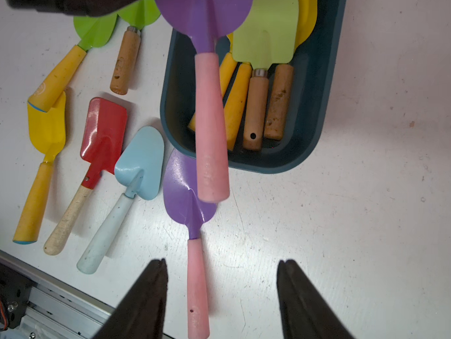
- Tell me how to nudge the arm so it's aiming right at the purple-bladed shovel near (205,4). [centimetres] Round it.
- Translate 2cm left and 10cm up.
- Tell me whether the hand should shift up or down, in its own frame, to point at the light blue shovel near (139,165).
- You'd move down.
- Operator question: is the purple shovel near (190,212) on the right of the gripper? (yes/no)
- No
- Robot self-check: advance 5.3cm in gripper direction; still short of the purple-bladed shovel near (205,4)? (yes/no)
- Yes
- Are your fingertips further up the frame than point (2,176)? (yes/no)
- No.
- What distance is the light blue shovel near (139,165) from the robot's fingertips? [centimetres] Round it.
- 24cm from the fingertips.
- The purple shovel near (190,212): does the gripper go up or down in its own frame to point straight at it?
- The gripper should go down.
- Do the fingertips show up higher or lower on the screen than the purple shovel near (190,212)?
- The fingertips are lower in the frame.
